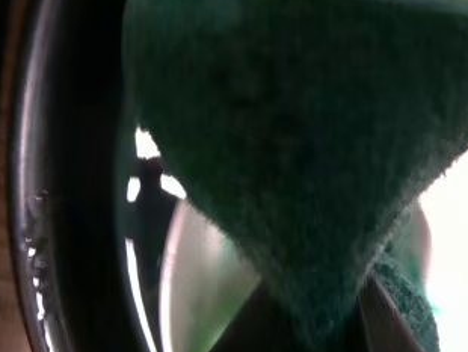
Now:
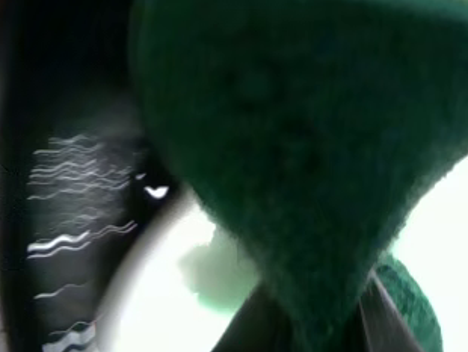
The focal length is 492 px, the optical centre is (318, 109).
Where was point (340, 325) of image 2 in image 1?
on the gripper
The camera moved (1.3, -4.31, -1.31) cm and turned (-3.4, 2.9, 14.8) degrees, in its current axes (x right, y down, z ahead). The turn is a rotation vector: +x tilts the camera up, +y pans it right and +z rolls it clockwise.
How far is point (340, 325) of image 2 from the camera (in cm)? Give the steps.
Same point in image 1: it moves with the camera, so can't triangulate
Estimated depth ≈ 7.7 cm
